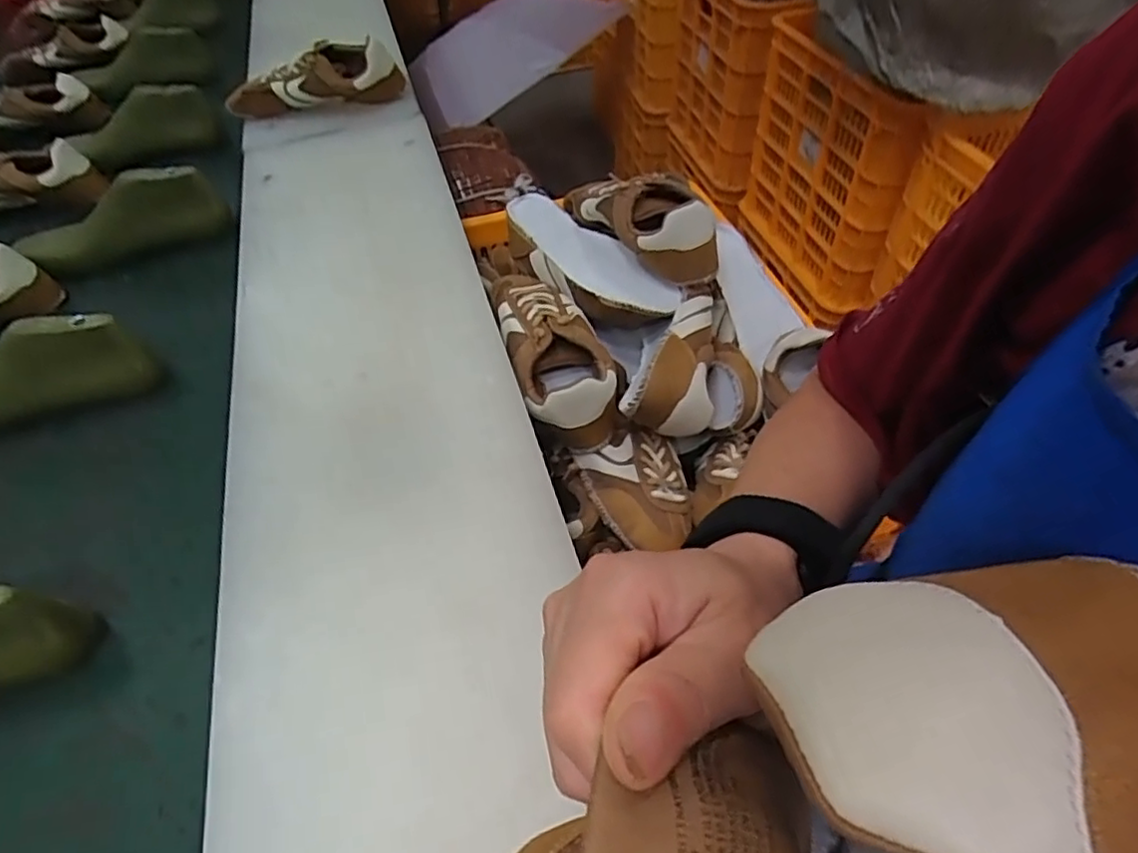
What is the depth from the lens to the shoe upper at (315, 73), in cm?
86.3
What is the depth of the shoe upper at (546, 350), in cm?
65.9
